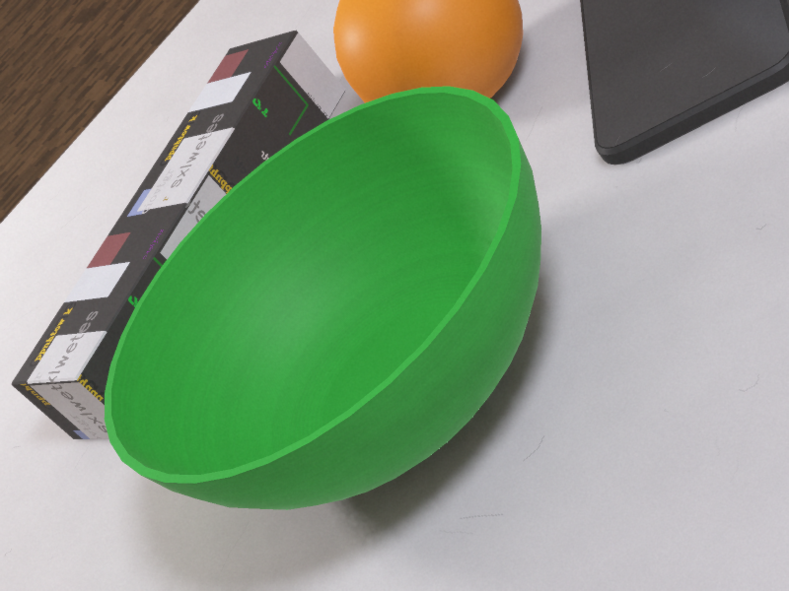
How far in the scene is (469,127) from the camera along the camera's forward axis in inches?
21.23

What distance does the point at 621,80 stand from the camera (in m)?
0.578

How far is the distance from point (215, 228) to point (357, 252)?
52 millimetres

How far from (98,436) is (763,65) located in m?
0.298

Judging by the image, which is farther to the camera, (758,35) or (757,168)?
(758,35)

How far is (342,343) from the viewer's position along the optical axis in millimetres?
577

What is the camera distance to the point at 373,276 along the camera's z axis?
0.582m

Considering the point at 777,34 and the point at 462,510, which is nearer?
the point at 462,510

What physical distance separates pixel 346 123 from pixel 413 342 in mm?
83

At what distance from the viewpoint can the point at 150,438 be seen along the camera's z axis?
1.745 ft

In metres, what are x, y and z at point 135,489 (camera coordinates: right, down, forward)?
(-0.098, 0.073, 0.606)

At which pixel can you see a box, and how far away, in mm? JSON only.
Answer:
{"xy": [166, 207], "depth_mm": 662}

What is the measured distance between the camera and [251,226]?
58.7 cm

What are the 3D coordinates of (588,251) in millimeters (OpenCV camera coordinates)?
(65, -15, 536)

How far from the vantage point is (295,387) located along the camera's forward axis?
57.2cm

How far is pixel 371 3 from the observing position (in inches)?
23.92

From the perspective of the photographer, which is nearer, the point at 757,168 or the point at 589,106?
the point at 757,168

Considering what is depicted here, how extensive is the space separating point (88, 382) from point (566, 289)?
19.5 cm
